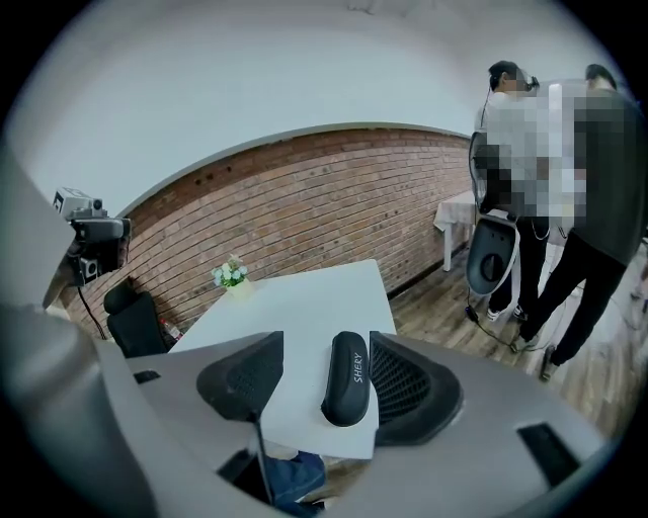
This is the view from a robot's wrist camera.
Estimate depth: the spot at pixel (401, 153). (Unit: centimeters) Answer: around 100.8 cm
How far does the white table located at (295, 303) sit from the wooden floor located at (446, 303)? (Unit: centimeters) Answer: around 130.8 cm
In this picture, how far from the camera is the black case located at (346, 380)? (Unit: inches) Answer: around 7.7 in
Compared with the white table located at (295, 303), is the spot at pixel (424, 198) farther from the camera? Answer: yes
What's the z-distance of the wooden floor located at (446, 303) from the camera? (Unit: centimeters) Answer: around 110.3 cm
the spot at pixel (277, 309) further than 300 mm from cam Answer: yes
